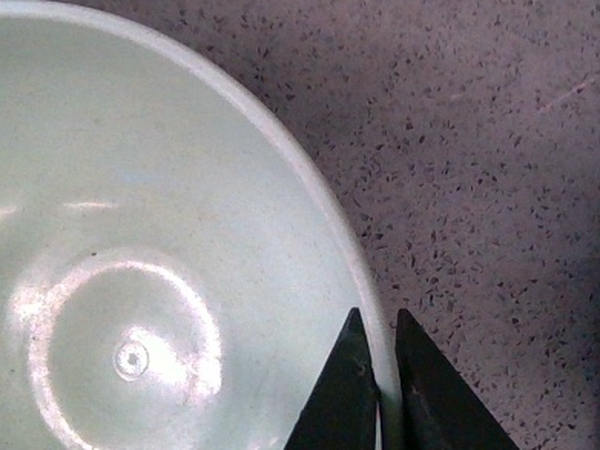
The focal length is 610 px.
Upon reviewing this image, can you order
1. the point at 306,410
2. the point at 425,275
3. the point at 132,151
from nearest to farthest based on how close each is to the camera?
the point at 306,410 < the point at 132,151 < the point at 425,275

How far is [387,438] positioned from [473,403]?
13 mm

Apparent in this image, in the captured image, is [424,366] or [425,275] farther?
[425,275]

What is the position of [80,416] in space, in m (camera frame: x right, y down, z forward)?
(-0.054, 0.047, 0.152)

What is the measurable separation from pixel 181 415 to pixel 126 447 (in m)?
0.016

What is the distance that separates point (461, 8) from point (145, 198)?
13.3 centimetres

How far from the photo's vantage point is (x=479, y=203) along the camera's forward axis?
200 mm

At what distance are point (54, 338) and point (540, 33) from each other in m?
0.185

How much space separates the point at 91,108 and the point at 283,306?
0.190ft

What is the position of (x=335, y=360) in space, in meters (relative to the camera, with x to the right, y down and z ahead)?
(0.005, 0.019, 0.086)

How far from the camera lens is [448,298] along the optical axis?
0.636 feet

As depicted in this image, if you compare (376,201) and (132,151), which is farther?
(376,201)

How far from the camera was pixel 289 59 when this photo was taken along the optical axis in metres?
0.196

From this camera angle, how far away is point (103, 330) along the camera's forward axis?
153 millimetres

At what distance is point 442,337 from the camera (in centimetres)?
19.2

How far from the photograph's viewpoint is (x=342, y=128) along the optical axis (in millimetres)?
195

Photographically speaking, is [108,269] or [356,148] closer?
[108,269]

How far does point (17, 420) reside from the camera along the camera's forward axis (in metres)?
0.150

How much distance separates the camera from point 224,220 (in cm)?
13.7

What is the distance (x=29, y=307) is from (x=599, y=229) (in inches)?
6.99

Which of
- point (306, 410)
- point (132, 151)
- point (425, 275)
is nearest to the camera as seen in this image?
point (306, 410)

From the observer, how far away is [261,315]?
5.55 inches

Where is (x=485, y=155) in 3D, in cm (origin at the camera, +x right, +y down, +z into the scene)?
(6.2, -2.3, 20.3)
